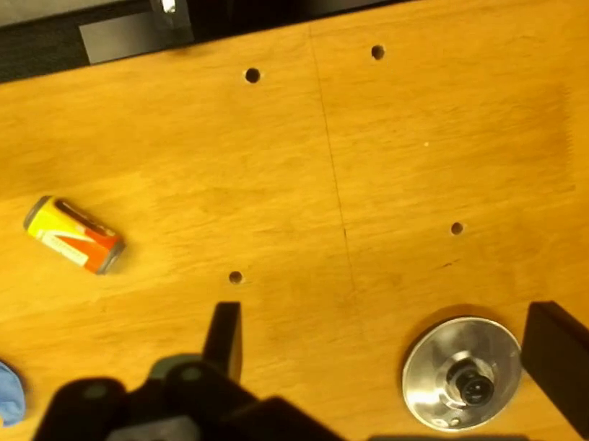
1. Before I do anything, I need to know how wide the small cylinder at 74,233 is. Reply in plain English.
My estimate is 1.1 inches.
2. The small cylinder at 74,233: how long? Reply in plain English.
2.2 inches.
3. Pick the nearer of the lid at 462,374 and the table at 172,158. Reply in plain English.
The table, it seems.
